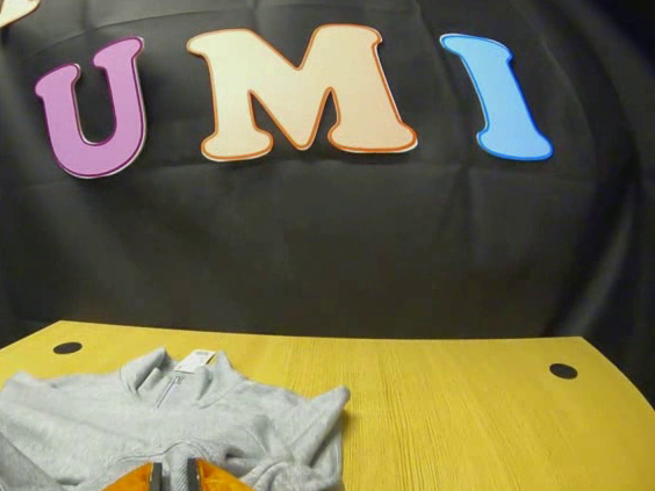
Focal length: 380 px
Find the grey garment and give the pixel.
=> [137, 428]
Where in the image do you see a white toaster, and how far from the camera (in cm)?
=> No white toaster in this image.
